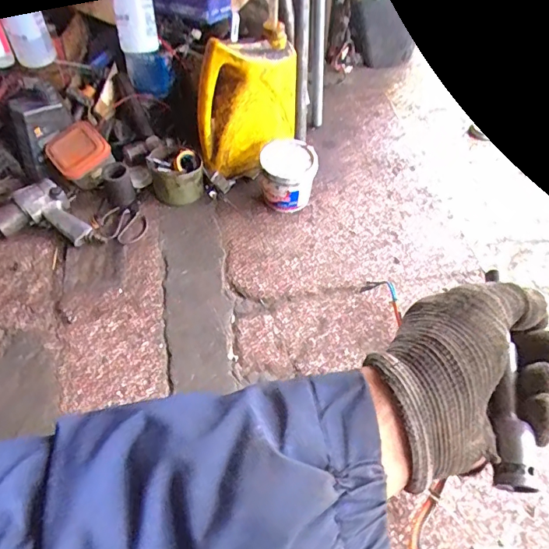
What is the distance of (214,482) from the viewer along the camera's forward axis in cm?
18.3

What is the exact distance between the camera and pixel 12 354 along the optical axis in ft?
2.741

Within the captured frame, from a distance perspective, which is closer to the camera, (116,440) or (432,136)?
(116,440)

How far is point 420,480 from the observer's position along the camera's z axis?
0.715 feet

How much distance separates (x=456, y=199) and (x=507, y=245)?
0.539ft

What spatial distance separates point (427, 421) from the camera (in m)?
0.215

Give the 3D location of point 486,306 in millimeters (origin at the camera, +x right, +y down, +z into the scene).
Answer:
(105, 16, 232)

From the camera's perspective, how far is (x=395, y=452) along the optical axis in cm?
21.6

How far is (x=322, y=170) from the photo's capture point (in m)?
1.169

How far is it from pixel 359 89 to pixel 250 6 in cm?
40.1

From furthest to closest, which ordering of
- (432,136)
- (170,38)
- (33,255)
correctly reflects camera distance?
(432,136) → (170,38) → (33,255)

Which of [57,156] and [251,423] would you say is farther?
[57,156]

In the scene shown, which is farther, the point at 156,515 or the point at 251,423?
the point at 251,423

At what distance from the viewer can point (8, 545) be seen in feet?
0.561

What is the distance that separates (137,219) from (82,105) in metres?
0.376

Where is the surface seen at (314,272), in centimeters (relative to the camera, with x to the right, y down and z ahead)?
(8.3, -0.3, 95.4)

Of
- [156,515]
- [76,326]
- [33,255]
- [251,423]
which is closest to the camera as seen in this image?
[156,515]

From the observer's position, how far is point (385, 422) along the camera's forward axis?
216 mm

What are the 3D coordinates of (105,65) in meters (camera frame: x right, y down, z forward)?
(-0.433, -0.537, 1.191)

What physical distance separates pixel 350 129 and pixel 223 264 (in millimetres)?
588

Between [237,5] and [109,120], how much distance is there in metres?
0.443

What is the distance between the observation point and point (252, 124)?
3.439 ft

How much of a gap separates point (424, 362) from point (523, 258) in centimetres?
91.3
